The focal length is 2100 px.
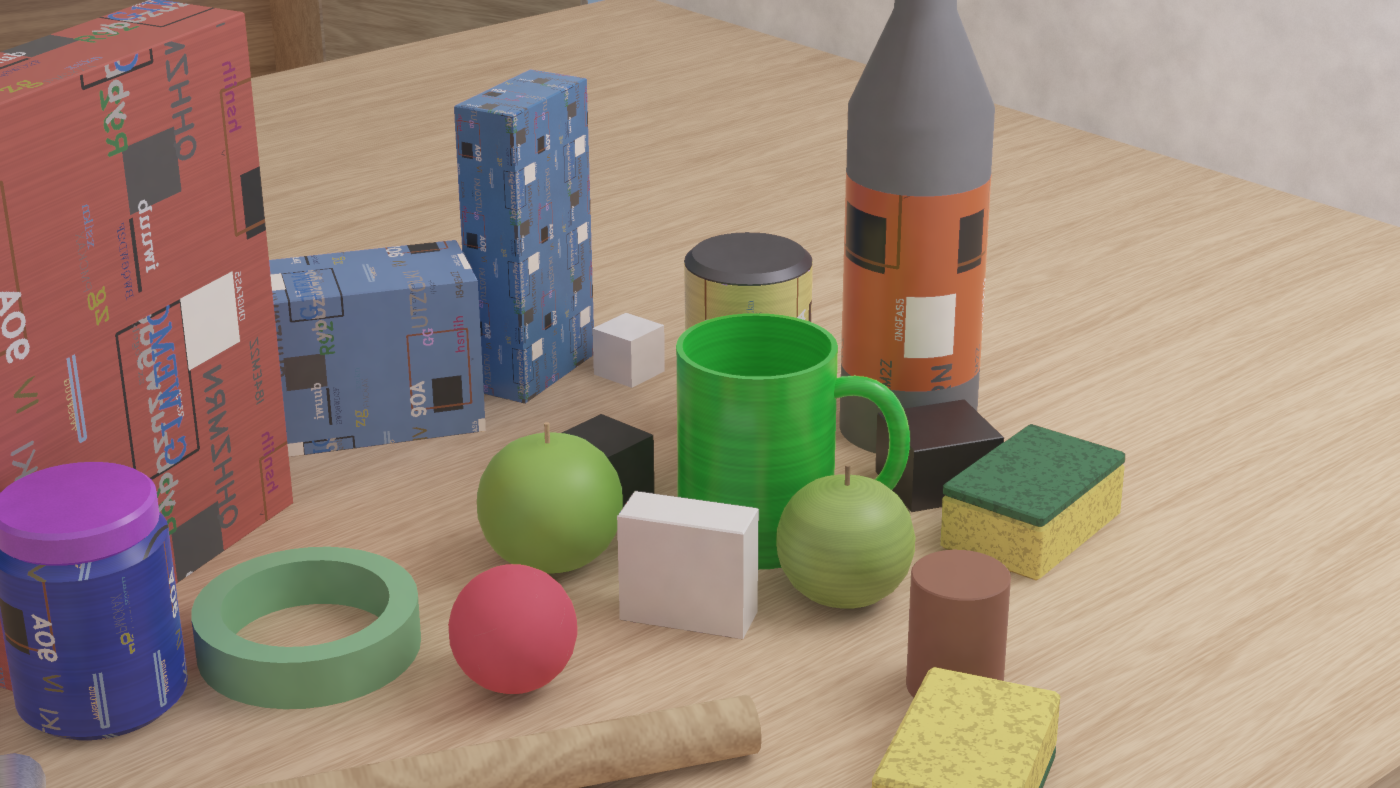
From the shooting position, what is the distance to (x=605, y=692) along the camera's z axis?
93.0 cm

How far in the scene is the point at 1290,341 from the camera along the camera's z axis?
50.01 inches

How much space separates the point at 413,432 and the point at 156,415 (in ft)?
0.654

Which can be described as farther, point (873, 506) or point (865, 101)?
point (865, 101)

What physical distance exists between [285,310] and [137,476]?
0.719 ft

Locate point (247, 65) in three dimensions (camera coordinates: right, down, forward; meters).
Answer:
(-0.213, -0.155, 0.987)

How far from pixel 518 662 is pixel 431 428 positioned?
281 millimetres

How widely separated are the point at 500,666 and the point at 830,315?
1.551ft

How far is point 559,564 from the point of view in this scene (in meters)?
1.001

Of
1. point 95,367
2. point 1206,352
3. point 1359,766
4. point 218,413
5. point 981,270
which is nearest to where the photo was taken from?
point 1359,766

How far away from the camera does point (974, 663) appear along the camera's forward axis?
903 mm

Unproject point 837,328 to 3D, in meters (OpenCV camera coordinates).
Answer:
(0.085, -0.040, 1.291)

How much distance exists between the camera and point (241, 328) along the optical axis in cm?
102.2

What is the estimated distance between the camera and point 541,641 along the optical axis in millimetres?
900

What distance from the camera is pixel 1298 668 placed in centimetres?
94.5

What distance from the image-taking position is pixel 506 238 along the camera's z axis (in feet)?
3.793

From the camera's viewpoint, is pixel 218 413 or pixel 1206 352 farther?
pixel 1206 352

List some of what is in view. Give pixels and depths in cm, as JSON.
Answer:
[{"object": "ball", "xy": [512, 629], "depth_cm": 89.6}, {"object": "cylinder", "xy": [957, 616], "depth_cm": 89.2}]
